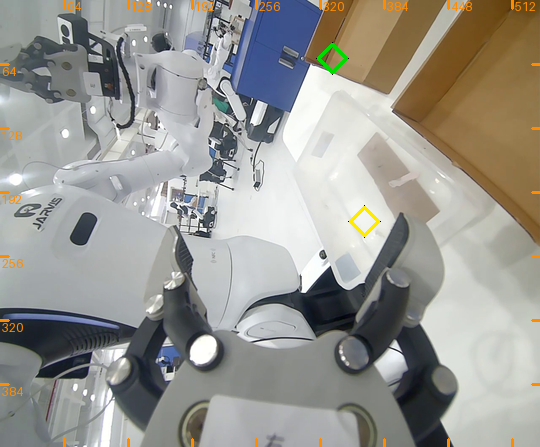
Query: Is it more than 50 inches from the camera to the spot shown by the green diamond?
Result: Nope.
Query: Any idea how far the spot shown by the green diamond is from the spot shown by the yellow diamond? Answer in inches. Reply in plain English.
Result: The spot shown by the green diamond and the spot shown by the yellow diamond sit about 18.6 inches from each other.
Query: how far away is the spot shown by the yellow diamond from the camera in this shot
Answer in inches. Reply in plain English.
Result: The spot shown by the yellow diamond is at a depth of 15.4 inches.
